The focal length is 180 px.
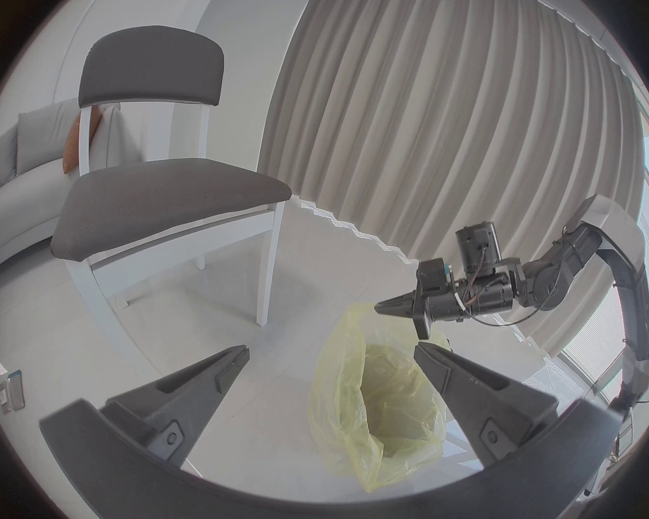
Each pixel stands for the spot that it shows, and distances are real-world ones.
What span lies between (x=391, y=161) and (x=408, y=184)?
0.673 feet

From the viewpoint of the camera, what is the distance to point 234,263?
30.89 inches

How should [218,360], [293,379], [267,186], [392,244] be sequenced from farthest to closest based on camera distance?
[392,244], [293,379], [267,186], [218,360]

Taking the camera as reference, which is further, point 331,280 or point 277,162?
point 277,162

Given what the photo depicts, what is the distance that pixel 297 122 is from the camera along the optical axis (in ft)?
4.865

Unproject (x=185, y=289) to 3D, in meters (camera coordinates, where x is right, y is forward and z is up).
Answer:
(-0.528, 0.583, -0.114)

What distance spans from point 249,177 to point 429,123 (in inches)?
51.22

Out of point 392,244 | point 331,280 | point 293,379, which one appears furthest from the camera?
point 392,244

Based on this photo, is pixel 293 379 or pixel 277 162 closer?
pixel 293 379

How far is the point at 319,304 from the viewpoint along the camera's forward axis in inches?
28.89

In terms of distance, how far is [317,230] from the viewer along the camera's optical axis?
1.328 metres

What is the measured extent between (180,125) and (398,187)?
6.136 ft

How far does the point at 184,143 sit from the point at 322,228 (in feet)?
4.781

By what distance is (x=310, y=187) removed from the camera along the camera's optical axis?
166.6cm

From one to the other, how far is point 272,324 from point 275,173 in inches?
69.09

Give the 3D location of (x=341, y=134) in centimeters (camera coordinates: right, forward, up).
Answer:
(13.8, 129.1, 101.6)

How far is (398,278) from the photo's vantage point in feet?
3.557

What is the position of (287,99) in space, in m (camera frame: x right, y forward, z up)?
(-0.379, 1.439, 1.614)

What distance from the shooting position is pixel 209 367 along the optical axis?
62 millimetres

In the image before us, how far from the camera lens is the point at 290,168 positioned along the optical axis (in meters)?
1.734

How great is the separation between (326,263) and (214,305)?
0.600 meters

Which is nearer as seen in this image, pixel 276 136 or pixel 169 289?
pixel 169 289

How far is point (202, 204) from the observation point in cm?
20.0
